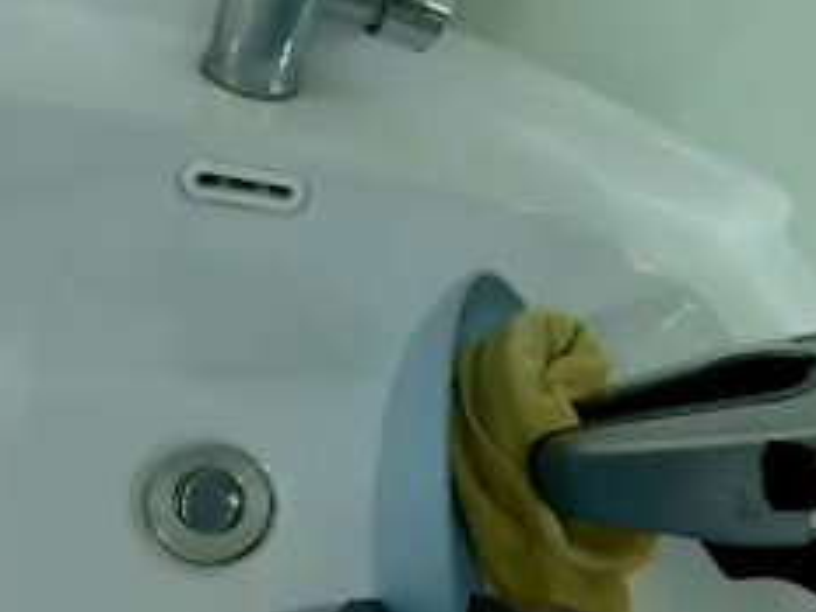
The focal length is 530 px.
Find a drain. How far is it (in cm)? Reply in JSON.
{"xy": [211, 501], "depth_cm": 24.6}
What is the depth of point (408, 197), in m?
0.248
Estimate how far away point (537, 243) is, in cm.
28.8
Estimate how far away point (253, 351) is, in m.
0.272
